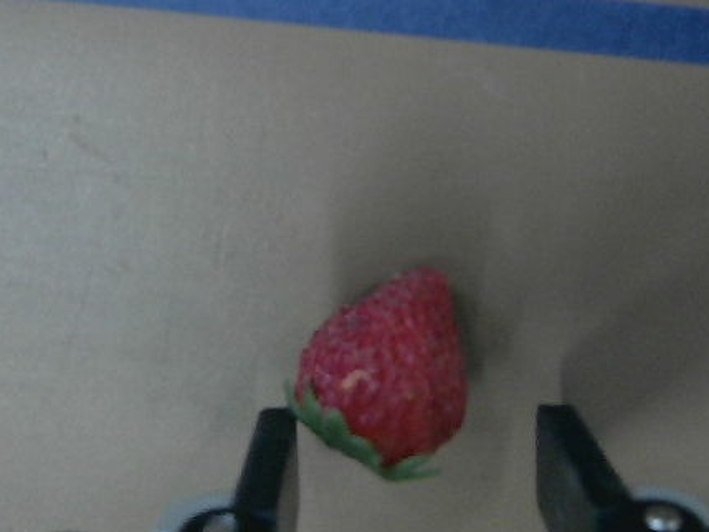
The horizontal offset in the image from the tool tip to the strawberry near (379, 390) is 0.3 inches left.
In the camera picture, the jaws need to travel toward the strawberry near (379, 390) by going up.
